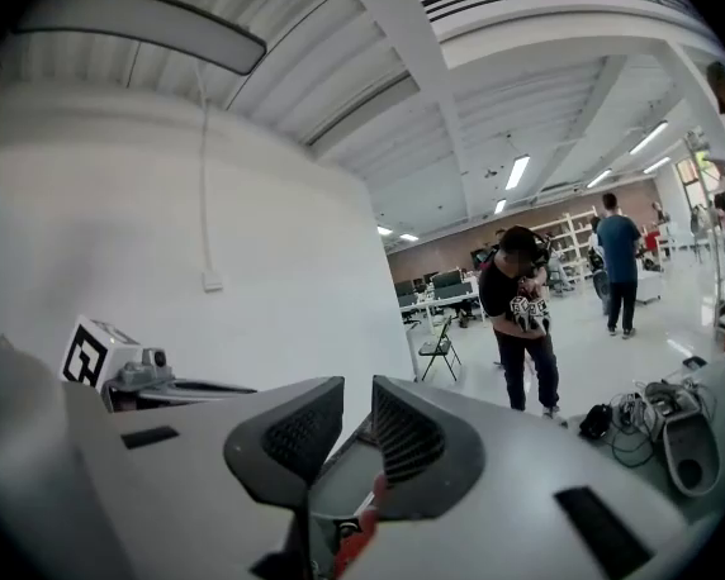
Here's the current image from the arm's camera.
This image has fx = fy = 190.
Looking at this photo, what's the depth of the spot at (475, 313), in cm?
477.4 centimeters.
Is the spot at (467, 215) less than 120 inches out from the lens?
Nope.
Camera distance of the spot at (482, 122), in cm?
158.0 centimeters.
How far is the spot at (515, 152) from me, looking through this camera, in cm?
217.7 centimeters.
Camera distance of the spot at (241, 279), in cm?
90.4 centimeters.
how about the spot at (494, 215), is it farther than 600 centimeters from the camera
Nope.
